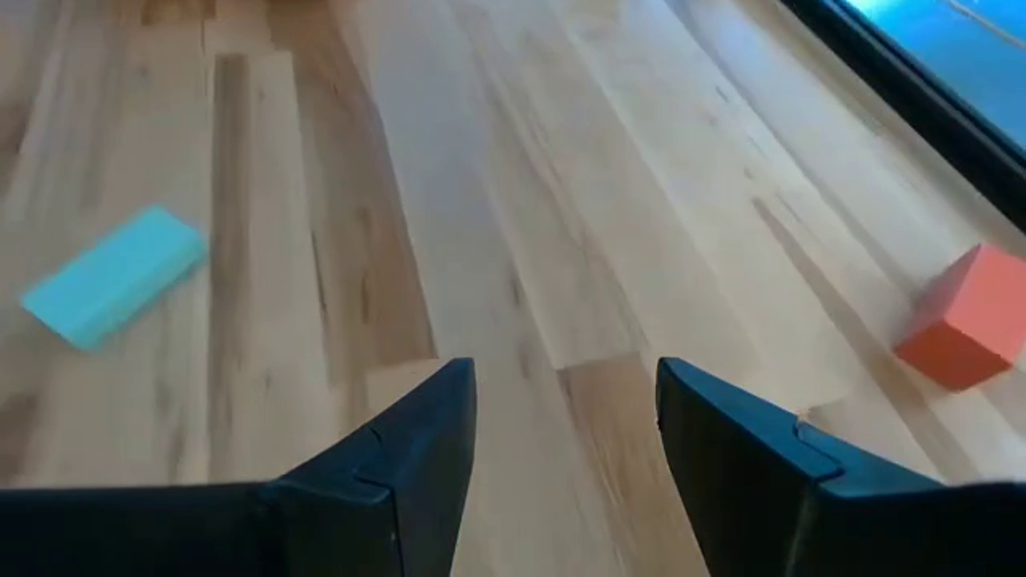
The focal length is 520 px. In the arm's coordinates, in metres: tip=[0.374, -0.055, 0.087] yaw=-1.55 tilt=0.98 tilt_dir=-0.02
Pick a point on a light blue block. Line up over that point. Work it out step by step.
Light blue block: pixel (119, 274)
Spot straight below the gripper: (535, 496)
Gap right in the picture ~ -0.168 m
Gap up in the picture ~ 0.077 m
Picture right, in the arm's axes = (cos(yaw), sin(yaw)) = (cos(-1.55), sin(-1.55)) = (0.021, -1.000)
Picture up, in the arm's axes = (-sin(yaw), cos(yaw)) = (1.000, 0.021)
Move = gap right * picture right + gap up * picture up = -0.168 * (0.021, -1.000) + 0.077 * (1.000, 0.021) = (0.073, 0.170) m
Target = tip + move = (0.374, -0.055) + (0.073, 0.170) = (0.447, 0.115) m
Length of the move = sqrt(0.073**2 + 0.170**2) = 0.185 m
Already lined up (within 0.02 m)? 0.185 >= 0.02, so no
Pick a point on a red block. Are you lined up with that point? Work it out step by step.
Red block: pixel (964, 342)
Spot straight below the gripper: (535, 496)
Gap right in the picture ~ 0.170 m
Gap up in the picture ~ 0.055 m
Picture right, in the arm's axes = (cos(yaw), sin(yaw)) = (cos(-1.55), sin(-1.55)) = (0.021, -1.000)
Picture up, in the arm's axes = (-sin(yaw), cos(yaw)) = (1.000, 0.021)
Move = gap right * picture right + gap up * picture up = 0.170 * (0.021, -1.000) + 0.055 * (1.000, 0.021) = (0.059, -0.169) m
Target = tip + move = (0.374, -0.055) + (0.059, -0.169) = (0.433, -0.224) m
Length of the move = sqrt(0.059**2 + (-0.169)**2) = 0.179 m
Lined up (within 0.02 m)? 0.179 >= 0.02, so no
